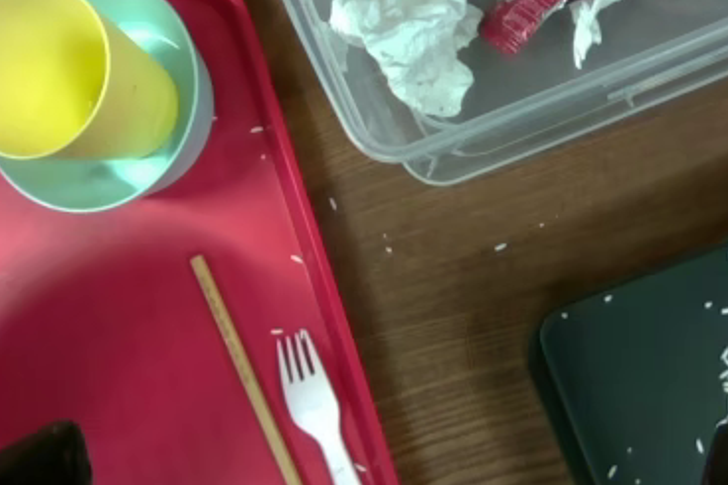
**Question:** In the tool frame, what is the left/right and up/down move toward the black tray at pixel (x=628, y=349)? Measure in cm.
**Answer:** Shift 11.2 cm right and 11.7 cm down.

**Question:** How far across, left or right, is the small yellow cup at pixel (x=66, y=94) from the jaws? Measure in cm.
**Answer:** Something like 16.3 cm left.

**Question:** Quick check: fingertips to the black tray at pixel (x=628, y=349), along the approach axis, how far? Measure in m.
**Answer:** 0.187 m ahead.

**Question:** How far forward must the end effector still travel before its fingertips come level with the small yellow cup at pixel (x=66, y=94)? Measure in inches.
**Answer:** 9.3 in or so.

